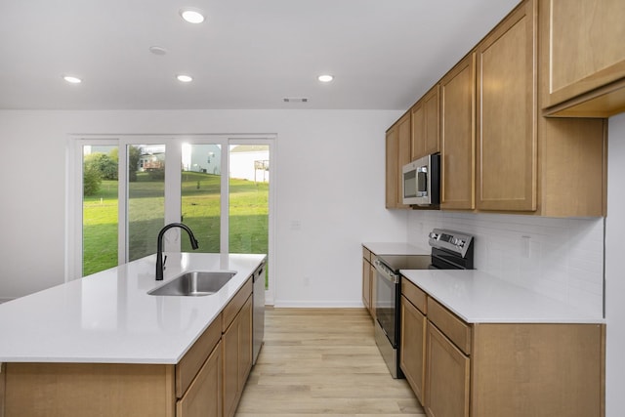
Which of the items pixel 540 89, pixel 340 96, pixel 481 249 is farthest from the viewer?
pixel 340 96

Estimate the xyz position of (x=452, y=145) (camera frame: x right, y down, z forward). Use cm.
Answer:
(96, -43, 220)

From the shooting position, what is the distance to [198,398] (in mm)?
1304

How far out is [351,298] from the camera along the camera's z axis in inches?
167

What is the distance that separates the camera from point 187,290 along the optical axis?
237 centimetres

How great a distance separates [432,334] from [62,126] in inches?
196

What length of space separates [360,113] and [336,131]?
39cm

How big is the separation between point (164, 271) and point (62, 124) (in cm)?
331

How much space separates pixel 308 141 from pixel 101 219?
2976 mm

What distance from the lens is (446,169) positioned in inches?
91.0

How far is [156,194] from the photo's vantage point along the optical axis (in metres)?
4.28

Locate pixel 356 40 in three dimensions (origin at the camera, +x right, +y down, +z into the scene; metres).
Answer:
(0.33, -1.25, 2.39)

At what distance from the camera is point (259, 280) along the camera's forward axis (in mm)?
2766

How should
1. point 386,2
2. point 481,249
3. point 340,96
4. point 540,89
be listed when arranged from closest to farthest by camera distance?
point 540,89, point 386,2, point 481,249, point 340,96

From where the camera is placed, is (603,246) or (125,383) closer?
(125,383)

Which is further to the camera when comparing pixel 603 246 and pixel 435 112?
pixel 435 112

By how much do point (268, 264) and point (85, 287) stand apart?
2.56 metres

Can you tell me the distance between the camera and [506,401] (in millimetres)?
1423

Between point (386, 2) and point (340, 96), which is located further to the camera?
point (340, 96)

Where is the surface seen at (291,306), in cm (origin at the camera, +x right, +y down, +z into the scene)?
(-27, 127, 420)

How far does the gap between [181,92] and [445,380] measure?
3.59 m

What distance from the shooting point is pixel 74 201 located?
433 centimetres

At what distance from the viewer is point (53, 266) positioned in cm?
428
